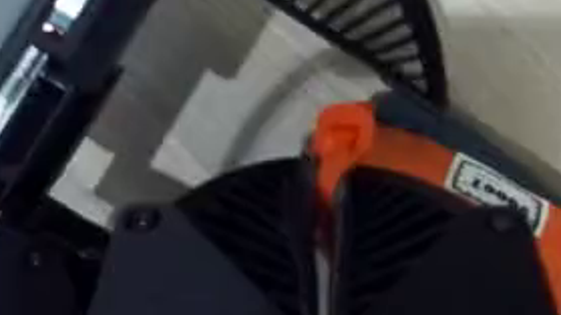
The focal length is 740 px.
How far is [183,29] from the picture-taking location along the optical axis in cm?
31.6

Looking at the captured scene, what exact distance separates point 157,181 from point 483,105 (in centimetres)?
14.4

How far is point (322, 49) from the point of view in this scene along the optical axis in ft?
1.006

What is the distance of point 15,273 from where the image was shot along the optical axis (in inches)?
8.76

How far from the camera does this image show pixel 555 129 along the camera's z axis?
0.294 m

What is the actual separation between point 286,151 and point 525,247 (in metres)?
0.182

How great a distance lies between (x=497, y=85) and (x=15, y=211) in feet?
0.616

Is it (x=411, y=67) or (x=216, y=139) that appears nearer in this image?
(x=411, y=67)

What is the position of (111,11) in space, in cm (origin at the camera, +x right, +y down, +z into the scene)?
(-4.4, -3.8, 19.2)

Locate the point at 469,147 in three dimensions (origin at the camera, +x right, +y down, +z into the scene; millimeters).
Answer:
(75, -4, 290)

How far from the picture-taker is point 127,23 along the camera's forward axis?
194 mm

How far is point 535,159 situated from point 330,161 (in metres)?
0.131

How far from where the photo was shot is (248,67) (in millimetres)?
314

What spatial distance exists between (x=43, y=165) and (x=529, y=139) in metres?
0.188

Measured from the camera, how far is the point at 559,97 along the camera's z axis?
292 mm

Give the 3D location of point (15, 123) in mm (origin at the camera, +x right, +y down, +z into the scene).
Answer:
(-73, -10, 205)

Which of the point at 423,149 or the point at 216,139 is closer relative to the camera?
the point at 423,149

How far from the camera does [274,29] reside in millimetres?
309

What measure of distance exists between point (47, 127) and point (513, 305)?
5.54 inches

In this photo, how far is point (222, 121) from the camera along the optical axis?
12.56 inches
